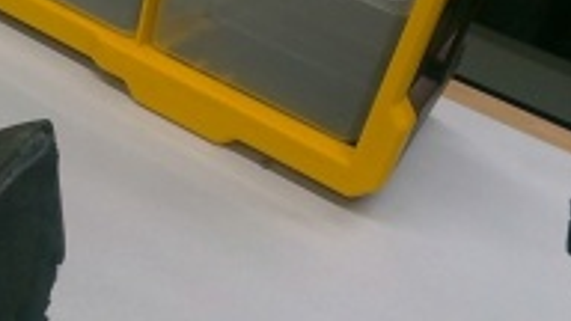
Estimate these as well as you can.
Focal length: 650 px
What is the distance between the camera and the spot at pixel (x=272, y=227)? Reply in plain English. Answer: 27.3 cm from the camera.
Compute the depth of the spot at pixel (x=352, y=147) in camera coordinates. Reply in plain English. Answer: Depth: 29.2 cm.
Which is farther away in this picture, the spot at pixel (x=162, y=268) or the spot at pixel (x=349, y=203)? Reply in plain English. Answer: the spot at pixel (x=349, y=203)
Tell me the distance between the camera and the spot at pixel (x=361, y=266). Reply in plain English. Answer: 27.1 cm, roughly.
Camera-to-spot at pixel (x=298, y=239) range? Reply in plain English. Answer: About 27.3 cm.
